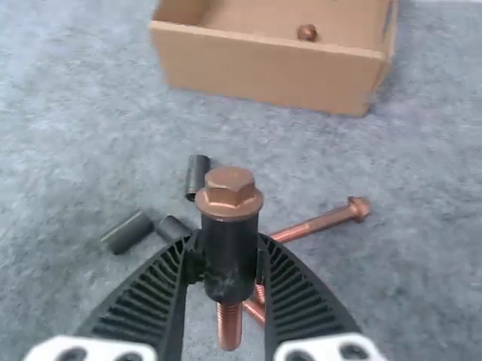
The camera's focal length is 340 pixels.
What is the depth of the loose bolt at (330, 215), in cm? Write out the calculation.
Actual span: about 7.0 cm
Opposite edges: (274, 232), (369, 205)
Span in pixels = sqrt((369 - 274)^2 + (232 - 205)^2) = 99 px
Distance = focal length * actual span / span in pixels = 340 * 7.0 / 99 = 24.0 cm
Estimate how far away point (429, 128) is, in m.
0.290
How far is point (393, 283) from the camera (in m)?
0.230
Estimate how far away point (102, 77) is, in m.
0.340
